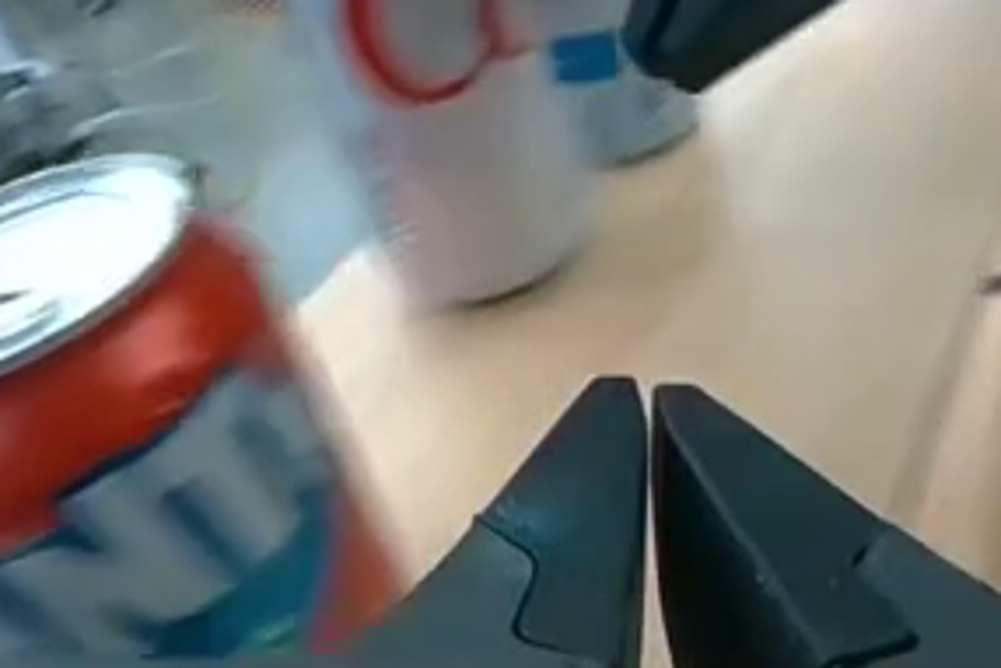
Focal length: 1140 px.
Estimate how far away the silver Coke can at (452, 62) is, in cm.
30.0
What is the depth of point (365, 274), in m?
0.363
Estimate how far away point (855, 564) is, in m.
0.068
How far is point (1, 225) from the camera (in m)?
0.168
